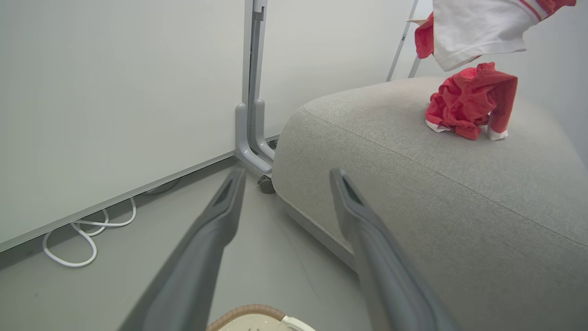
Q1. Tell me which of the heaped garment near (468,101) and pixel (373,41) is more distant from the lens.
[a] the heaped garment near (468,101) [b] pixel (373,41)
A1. [b] pixel (373,41)

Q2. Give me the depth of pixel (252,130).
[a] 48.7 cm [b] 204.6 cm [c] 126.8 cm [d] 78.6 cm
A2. [d] 78.6 cm

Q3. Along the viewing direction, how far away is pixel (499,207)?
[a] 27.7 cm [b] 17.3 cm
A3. [a] 27.7 cm

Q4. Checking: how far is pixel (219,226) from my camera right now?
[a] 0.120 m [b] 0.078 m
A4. [b] 0.078 m

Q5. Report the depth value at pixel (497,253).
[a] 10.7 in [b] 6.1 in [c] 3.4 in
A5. [a] 10.7 in

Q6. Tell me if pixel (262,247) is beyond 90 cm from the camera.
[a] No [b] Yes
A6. [a] No

